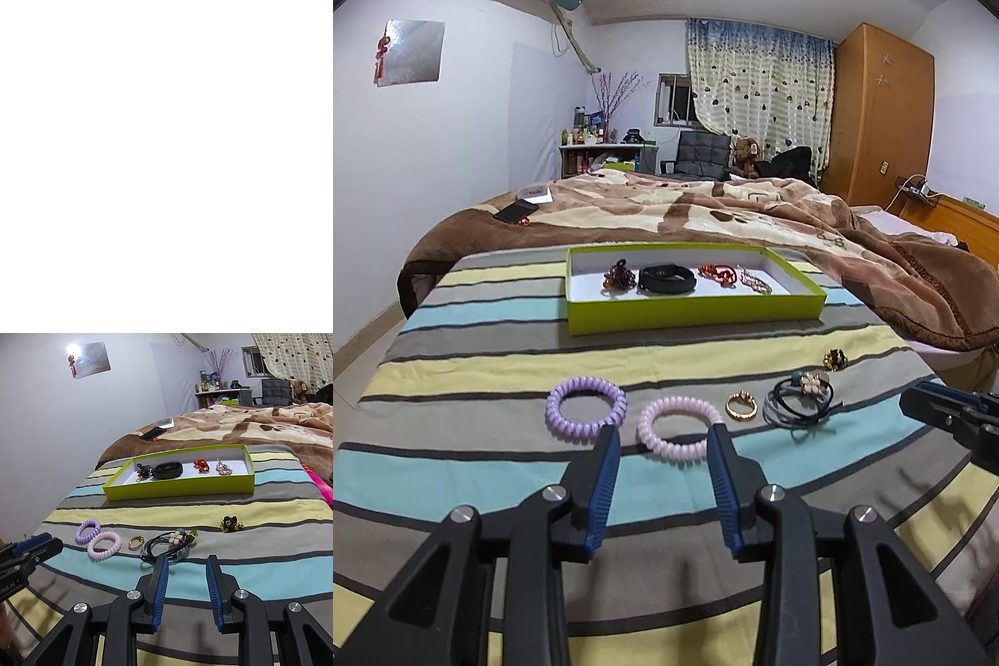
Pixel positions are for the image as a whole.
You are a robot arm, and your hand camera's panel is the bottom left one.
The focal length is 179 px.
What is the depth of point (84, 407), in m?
1.195
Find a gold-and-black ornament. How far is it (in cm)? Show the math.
Pixel: (230, 523)
Opposite edges: (220, 525), (241, 522)
Size in the image = sqrt((241 - 220)**2 + (525 - 522)**2) = 21 px
Real size ~ 2.6 cm
Depth = focal length * real size / size in the image = 179 * 2.6 / 21 = 22.2 cm
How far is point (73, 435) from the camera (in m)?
1.225
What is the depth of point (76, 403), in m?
1.120
